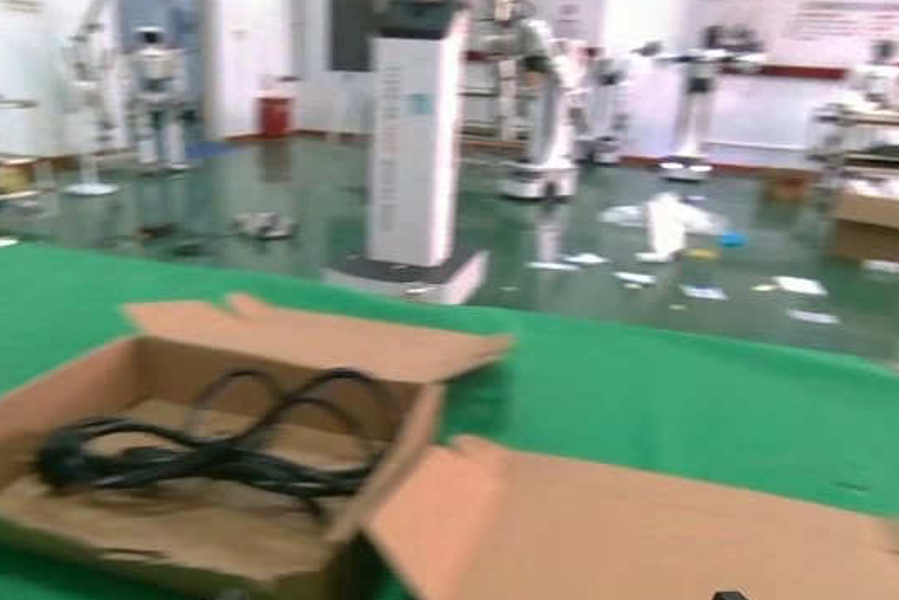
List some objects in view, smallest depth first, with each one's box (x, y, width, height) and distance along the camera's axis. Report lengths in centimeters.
- black cable: [35, 368, 363, 148], 39.7 cm
- white paper sheet: [775, 276, 52, 20], 361.7 cm
- white mobile robot: [496, 18, 92, 182], 516.7 cm
- white mobile robot: [126, 27, 64, 144], 559.5 cm
- white mobile robot: [657, 27, 108, 156], 597.2 cm
- brown cardboard box: [763, 170, 54, 33], 612.1 cm
- white mobile robot: [585, 42, 75, 124], 624.9 cm
- red trash bin: [259, 96, 33, 43], 699.5 cm

